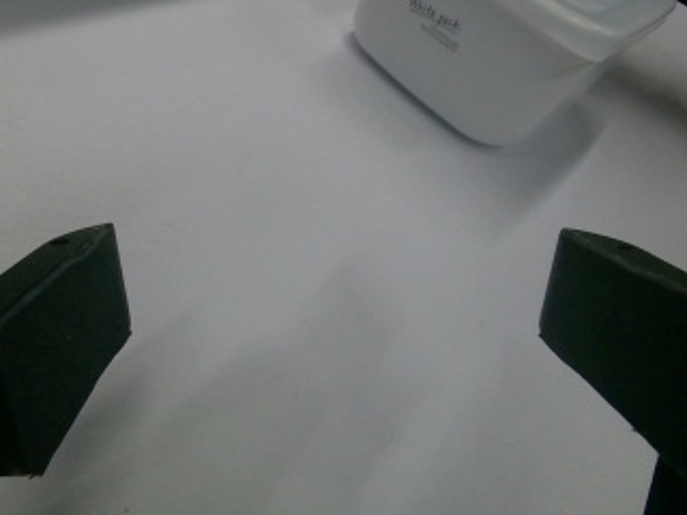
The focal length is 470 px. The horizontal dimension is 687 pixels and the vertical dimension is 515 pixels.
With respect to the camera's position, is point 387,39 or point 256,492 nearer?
point 256,492

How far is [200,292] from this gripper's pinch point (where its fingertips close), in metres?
0.043

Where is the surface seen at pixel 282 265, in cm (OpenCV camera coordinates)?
(-1.9, 0.2, 14.3)

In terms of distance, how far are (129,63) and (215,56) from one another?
3.6cm

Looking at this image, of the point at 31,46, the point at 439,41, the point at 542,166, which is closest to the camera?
the point at 31,46

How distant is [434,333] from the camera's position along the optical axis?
15.0 centimetres

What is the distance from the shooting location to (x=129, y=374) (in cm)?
10.8

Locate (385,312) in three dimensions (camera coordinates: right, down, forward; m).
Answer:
(0.013, 0.017, 0.147)

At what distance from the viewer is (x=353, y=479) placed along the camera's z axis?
114 millimetres

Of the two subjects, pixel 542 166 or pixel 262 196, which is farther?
pixel 542 166

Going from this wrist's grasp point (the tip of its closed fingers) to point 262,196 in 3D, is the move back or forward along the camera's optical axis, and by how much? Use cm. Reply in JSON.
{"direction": "forward", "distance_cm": 4.4}

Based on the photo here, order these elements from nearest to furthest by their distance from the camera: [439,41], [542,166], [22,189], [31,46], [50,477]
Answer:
[50,477], [22,189], [31,46], [439,41], [542,166]

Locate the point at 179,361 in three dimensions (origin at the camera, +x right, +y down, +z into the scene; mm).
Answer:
(-42, 26, 114)

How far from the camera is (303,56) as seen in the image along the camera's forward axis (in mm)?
212

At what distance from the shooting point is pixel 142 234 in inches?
5.14

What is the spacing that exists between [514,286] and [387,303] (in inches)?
2.17

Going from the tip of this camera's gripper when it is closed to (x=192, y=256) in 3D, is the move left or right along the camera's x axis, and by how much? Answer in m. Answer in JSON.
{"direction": "left", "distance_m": 0.044}

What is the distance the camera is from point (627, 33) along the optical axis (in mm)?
168

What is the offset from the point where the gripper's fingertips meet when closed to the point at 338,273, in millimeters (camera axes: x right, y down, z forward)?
(-2, 3, 37)

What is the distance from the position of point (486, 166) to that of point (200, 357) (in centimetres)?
15.5

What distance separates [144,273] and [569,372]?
13.9 centimetres

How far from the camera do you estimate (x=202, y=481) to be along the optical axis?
0.101 m

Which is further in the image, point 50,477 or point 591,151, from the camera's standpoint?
point 591,151

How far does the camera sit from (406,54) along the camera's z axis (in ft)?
0.692

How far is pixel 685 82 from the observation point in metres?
0.375

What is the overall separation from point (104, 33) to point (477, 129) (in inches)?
6.25
